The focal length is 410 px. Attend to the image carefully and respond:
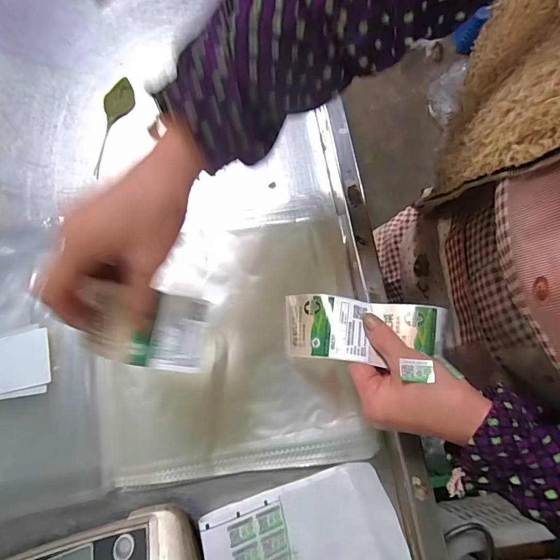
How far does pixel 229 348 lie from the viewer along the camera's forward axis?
16.85 inches

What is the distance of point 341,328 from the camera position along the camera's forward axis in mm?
363

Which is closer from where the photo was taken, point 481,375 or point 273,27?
point 273,27

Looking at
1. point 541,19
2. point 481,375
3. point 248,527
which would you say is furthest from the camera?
point 481,375

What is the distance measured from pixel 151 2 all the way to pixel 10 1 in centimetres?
18.6

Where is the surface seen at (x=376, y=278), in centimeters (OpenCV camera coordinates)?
(9.8, -0.2, 41.5)

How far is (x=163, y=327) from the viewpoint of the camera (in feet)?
0.967

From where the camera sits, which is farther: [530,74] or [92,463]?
[92,463]

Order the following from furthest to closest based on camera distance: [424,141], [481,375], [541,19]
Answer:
[424,141] > [481,375] > [541,19]

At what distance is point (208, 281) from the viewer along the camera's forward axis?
0.445m

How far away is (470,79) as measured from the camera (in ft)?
0.958

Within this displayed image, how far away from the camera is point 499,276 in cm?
36.0

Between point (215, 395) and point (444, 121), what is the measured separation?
1.266 m

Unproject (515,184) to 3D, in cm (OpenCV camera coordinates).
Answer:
(14.7, -5.9, 25.4)

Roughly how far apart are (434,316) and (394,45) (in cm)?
21.6

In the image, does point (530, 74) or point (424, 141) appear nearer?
point (530, 74)

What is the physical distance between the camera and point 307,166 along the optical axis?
49.2 cm

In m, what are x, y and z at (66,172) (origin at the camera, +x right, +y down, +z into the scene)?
(-0.249, -0.126, 0.478)

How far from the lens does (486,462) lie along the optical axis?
287 mm

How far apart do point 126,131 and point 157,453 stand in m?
0.367

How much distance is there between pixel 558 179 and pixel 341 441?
29.2 centimetres

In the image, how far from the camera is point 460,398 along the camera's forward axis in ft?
0.993

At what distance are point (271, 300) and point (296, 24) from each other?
0.863ft
